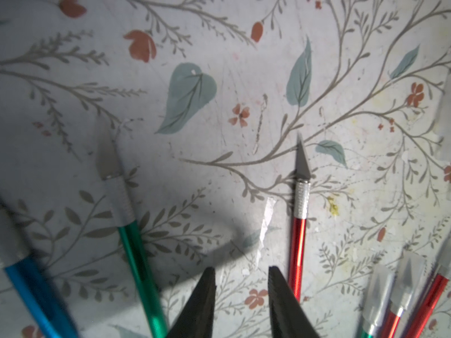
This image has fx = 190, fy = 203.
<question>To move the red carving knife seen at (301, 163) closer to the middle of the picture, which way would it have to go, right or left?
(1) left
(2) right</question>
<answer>1</answer>
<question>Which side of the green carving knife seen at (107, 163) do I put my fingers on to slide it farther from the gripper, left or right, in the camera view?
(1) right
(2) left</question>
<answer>1</answer>
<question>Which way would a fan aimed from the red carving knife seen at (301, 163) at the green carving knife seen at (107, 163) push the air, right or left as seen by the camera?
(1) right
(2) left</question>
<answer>2</answer>
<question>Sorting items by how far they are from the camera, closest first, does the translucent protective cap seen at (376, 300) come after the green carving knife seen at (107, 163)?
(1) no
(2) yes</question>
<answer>2</answer>
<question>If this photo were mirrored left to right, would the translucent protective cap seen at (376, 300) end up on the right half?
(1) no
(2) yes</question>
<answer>1</answer>
